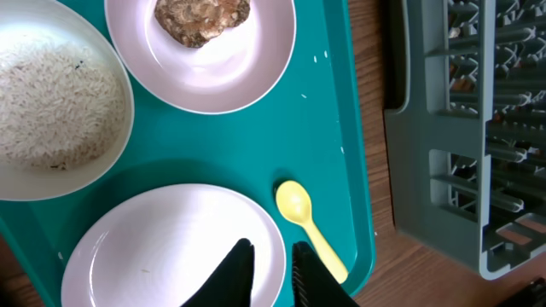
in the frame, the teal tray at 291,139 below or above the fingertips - above
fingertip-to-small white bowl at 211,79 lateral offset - left: 5.0 cm
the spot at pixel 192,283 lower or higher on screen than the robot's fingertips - lower
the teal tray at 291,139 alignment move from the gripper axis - right: 1.7 cm and down: 3.2 cm
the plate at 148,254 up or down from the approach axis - down
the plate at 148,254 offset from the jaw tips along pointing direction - 10.9 cm
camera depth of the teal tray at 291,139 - 26.7 cm
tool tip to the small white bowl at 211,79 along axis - 15.6 cm
